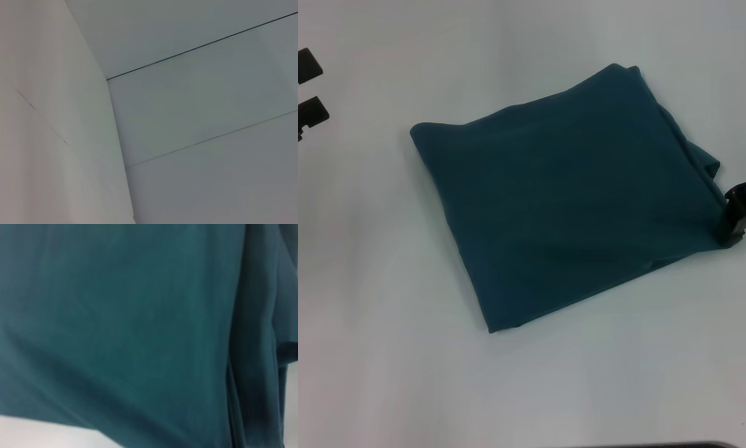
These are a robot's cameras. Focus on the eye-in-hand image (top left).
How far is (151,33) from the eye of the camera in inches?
45.96

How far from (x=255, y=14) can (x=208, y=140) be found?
1.634 ft

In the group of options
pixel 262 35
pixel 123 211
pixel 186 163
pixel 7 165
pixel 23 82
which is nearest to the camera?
pixel 7 165

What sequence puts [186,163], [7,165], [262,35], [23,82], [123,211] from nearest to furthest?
[7,165]
[23,82]
[123,211]
[186,163]
[262,35]

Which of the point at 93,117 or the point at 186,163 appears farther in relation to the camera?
the point at 186,163

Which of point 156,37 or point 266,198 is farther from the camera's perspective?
point 156,37

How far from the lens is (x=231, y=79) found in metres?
1.173

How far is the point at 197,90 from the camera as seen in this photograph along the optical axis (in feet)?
3.876

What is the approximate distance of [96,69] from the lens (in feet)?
3.831

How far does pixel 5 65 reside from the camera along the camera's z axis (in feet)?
1.522

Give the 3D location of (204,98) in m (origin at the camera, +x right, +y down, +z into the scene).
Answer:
(0.197, -0.048, 1.159)

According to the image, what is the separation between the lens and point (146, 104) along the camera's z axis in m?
1.206

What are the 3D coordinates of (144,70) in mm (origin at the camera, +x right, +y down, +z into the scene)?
(-18, -161, 1286)

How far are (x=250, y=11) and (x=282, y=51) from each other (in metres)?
0.185

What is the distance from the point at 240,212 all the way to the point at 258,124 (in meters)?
0.289

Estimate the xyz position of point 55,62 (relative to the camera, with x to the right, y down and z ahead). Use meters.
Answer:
(-0.199, -0.107, 0.713)

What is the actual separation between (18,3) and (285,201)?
0.822 m

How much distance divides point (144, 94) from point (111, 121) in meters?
0.186

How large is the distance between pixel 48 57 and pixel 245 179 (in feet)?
2.146

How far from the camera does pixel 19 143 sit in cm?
42.5

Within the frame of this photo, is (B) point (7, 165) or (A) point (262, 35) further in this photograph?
(A) point (262, 35)

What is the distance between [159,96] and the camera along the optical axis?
1208 mm

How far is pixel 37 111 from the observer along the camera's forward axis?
1.708 feet
